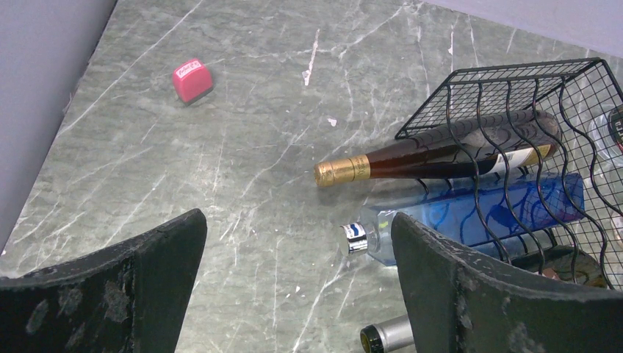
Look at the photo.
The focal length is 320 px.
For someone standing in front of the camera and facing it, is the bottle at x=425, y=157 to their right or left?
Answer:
Left.
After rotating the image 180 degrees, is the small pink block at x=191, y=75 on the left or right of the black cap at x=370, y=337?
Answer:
Right.
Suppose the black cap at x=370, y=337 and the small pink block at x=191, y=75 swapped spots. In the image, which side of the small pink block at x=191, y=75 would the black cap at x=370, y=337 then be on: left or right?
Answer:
Left.
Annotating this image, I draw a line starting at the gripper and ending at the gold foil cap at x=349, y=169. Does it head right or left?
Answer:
Right.
